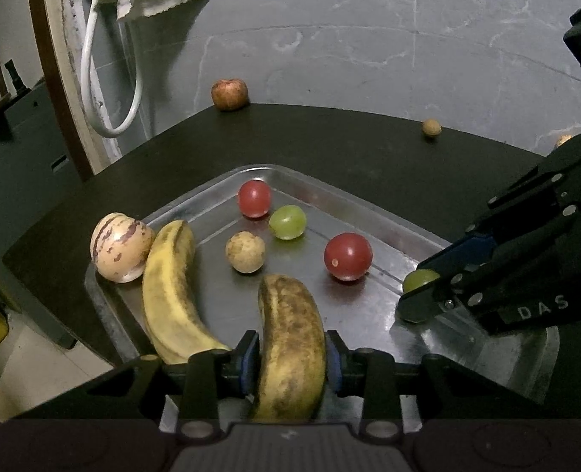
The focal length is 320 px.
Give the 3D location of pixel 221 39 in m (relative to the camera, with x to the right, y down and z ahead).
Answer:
(-0.126, -0.365, 0.490)

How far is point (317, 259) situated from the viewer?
0.735ft

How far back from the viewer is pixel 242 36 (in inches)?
18.62

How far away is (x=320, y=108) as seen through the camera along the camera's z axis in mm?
492

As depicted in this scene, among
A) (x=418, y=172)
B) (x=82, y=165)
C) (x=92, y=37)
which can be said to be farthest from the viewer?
(x=82, y=165)

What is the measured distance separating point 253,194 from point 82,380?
3.626ft

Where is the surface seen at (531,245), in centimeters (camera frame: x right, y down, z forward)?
(9.1, 0.1, 9.3)

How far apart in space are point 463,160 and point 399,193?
132mm

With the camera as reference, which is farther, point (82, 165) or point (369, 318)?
point (82, 165)

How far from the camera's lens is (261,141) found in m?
0.398

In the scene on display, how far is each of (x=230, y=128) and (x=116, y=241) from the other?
1.022 feet

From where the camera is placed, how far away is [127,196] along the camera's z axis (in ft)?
1.051

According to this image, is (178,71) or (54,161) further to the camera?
(54,161)

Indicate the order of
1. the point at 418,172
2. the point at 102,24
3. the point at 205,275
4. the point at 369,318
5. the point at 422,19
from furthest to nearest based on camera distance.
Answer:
the point at 102,24, the point at 422,19, the point at 418,172, the point at 205,275, the point at 369,318

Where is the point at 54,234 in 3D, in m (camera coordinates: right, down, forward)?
(-0.265, -0.007, 0.280)

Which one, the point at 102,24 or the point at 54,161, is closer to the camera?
the point at 102,24

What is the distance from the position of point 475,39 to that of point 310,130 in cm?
28.9

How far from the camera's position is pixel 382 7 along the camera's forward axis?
1.175 ft

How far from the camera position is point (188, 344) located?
140mm

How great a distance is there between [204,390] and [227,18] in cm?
58.4

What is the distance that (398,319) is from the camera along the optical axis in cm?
18.0

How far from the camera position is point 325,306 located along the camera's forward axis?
193mm

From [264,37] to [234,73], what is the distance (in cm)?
9.6
